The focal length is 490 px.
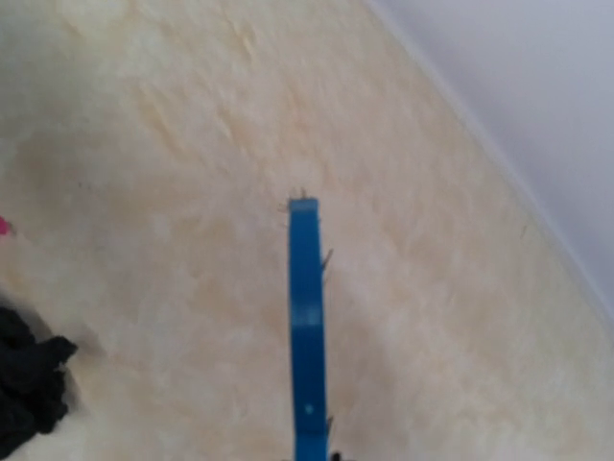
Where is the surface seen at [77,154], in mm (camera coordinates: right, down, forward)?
(-129, -44, 264)

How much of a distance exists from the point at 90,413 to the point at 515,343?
0.334 metres

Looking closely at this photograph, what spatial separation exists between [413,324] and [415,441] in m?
0.082

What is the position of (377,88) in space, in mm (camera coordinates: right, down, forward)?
(71, -134, 450)

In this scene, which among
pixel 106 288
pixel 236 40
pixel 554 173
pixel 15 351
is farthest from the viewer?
pixel 554 173

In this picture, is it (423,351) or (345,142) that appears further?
(345,142)

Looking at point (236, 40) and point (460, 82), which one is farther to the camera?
point (460, 82)

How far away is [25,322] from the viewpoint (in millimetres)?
212

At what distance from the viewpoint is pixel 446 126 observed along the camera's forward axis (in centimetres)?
48.6

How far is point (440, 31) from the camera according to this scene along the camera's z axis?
0.513 m

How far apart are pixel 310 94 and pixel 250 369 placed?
232 millimetres

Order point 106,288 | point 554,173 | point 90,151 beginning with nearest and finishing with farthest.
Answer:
point 106,288, point 90,151, point 554,173

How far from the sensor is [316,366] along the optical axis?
104mm

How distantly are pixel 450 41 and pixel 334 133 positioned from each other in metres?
0.228

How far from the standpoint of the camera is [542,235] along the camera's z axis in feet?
1.620

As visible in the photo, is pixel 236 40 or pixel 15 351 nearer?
pixel 15 351

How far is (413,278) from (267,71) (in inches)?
7.79

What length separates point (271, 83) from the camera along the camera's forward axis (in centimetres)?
37.6

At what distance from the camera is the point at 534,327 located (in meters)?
0.415

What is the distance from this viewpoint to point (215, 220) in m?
0.294

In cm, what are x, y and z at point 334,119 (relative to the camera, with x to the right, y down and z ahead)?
(2.6, -9.1, 39.6)

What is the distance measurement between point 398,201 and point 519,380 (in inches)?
7.05

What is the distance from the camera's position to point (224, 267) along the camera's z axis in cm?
28.2
